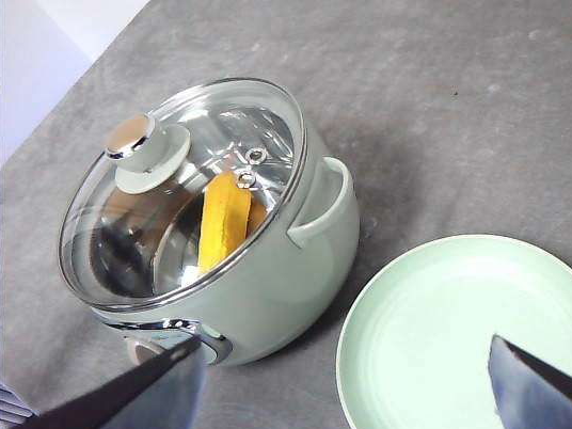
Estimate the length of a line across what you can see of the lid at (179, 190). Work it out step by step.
Real size ≈ 23.5 cm
Endpoints: (92, 304), (264, 81)
Size in pixels = √((264 − 92)² + (304 − 81)²) = 282 px
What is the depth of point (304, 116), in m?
0.386
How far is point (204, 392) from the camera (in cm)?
45.6
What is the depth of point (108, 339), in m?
0.531
